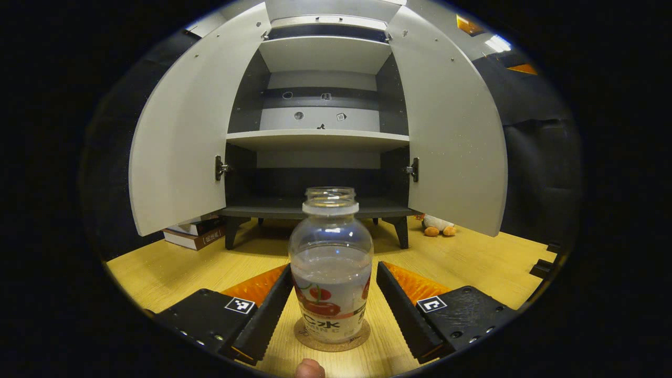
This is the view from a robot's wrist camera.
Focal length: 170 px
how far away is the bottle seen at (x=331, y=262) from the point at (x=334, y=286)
0.02 m
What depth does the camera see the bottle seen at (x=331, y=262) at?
0.10 m
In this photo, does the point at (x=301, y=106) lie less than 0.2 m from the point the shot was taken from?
no
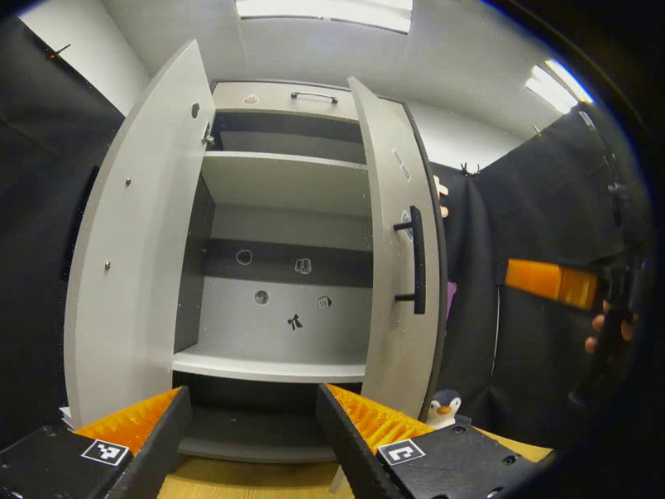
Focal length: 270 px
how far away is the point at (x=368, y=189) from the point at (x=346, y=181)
0.06 m
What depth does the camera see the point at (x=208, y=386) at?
0.54 m
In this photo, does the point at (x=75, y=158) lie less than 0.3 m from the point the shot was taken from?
no
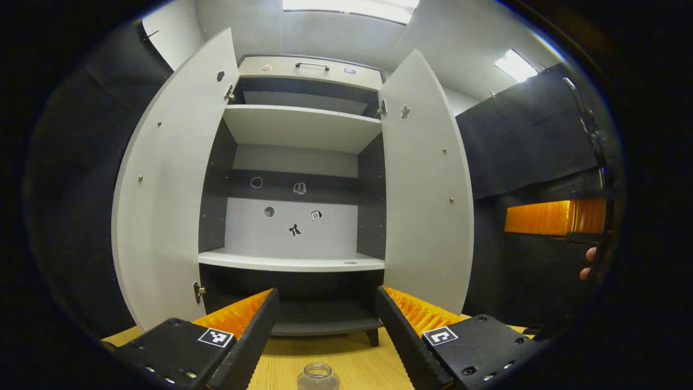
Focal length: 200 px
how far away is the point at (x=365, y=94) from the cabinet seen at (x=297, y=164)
0.37 m
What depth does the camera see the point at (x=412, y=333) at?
0.07 m
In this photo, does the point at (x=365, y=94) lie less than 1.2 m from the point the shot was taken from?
yes
